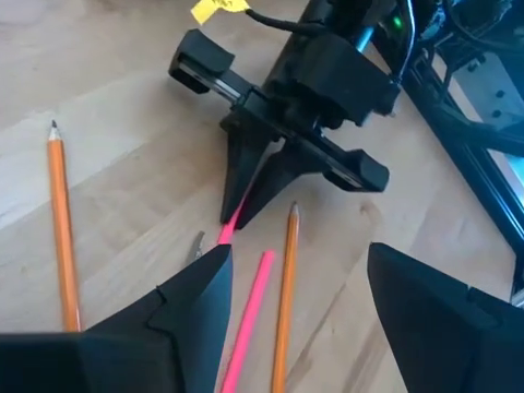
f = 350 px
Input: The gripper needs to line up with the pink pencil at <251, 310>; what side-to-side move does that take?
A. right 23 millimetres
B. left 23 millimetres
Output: B
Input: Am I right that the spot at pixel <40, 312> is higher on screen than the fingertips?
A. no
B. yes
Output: A
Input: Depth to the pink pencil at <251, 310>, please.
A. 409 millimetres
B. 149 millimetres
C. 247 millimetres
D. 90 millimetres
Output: C
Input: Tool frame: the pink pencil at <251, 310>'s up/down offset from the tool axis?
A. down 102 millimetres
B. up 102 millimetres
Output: A
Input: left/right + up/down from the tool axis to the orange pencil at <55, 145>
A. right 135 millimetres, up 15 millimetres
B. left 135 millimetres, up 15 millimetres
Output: B
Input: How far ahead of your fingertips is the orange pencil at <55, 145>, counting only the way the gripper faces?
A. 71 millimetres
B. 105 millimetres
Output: B
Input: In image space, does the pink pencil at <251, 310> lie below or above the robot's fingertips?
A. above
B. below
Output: B
